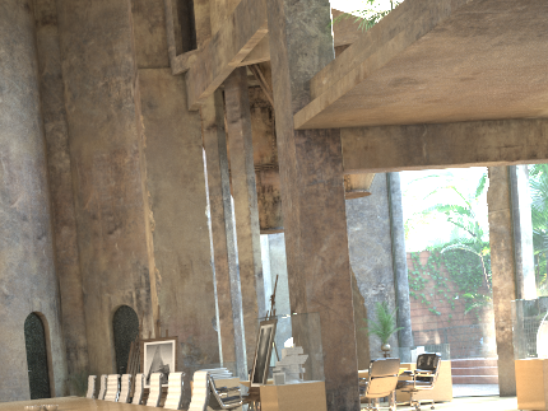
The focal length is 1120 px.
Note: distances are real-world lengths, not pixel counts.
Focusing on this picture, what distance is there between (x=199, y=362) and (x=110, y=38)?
10531 mm

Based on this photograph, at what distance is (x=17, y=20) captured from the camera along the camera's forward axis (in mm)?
28278

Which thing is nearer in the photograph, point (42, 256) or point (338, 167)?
point (338, 167)

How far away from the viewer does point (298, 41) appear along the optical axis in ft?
48.3

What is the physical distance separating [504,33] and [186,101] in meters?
11.0

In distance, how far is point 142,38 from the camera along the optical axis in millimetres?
21499

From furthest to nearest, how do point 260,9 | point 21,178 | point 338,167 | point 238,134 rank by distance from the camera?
1. point 21,178
2. point 238,134
3. point 260,9
4. point 338,167

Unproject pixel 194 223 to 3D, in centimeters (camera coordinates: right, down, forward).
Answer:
(-148, 33, 2116)

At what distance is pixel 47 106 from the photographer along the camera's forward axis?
29.2 meters

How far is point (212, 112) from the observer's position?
890 inches

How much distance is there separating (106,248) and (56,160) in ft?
9.16

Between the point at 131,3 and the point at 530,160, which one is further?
the point at 131,3

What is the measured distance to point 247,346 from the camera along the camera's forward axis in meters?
20.4

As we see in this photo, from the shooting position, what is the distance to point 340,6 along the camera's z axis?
16.4 m

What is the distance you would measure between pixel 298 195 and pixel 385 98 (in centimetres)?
180

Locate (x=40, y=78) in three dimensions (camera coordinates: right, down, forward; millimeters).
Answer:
(-5927, -3178, 29205)

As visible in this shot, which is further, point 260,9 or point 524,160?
point 260,9

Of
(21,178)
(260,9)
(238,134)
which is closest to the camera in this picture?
(260,9)

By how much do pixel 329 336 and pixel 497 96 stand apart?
11.3 feet

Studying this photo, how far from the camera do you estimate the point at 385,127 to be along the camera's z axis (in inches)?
586

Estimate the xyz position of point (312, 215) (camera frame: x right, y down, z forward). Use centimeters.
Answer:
(48, 14, 1444)

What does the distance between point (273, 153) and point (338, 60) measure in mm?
9796

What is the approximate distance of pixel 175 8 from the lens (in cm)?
2148
